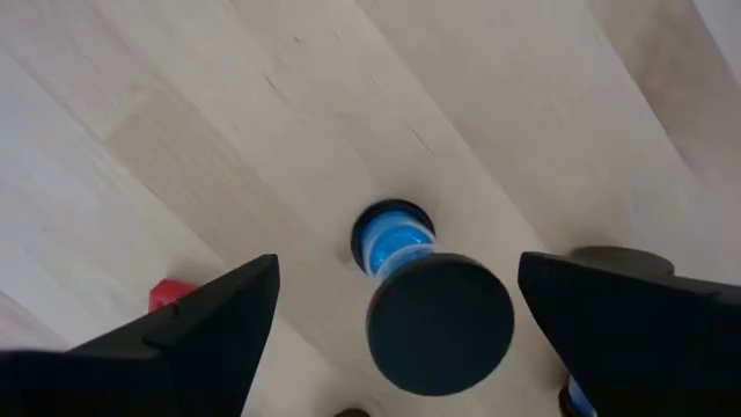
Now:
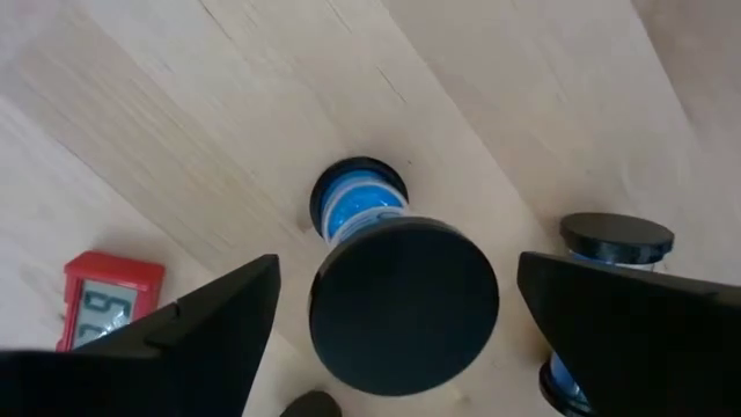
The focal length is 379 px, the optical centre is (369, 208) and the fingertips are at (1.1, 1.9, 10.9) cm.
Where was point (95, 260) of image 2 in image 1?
[173, 287]
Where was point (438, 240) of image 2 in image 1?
[463, 271]
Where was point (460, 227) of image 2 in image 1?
[482, 261]
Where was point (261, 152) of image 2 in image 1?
[310, 196]
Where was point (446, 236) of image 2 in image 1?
[469, 268]
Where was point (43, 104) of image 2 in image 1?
[140, 160]
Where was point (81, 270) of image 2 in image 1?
[162, 295]
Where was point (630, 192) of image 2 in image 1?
[632, 224]
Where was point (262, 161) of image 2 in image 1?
[310, 204]
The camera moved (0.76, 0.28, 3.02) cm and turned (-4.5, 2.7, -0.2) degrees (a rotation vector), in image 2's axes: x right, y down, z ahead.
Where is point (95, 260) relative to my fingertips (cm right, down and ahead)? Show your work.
In image 1: (173, 287)
Lens distortion: small
With the camera's turn undone = (173, 287) rotated by (4.5, -2.7, 0.2) degrees = (152, 257)
Parallax in x = 152 - 95 = 57 px
Pixels from centre = 152 - 369 = -217 px
Depth = (focal length · move right - pixels from centre · move ahead) / parallax = (379 · 0.76 - (-217) · 3.02) / 57 = (288.04 - (-655.34)) / 57 = 943.38 / 57 = 16.6 cm
Right of the camera ≈ -12.2 cm
Down from the camera ≈ 2.3 cm
From the fingertips = (right, down, depth) - fingertips = (-12.2, 2.3, 16.6) - (1.1, 1.9, 10.9) = (-13.3, 0.4, 5.7) cm
Between the fingers? no
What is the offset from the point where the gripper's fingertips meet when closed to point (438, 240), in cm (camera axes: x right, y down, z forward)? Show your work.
In image 1: (463, 271)
Lens distortion: small
With the camera's turn undone = (463, 271) rotated by (4.5, -2.7, 0.2) degrees = (443, 241)
Parallax in x = 443 - 438 = 5 px, too small to triangulate
Estimated depth ≈ 9.1 cm
Right of the camera = (x - centre x) · depth / focal length = (438 - 369) · 9.1 / 379 = 1.7 cm
Down from the camera = (y - centre y) · depth / focal length = (240 - 208) · 9.1 / 379 = 0.8 cm
From the fingertips = (right, down, depth) - fingertips = (1.7, 0.8, 9.1) - (1.1, 1.9, 10.9) = (0.6, -1.1, -1.8) cm
Between the fingers? maybe
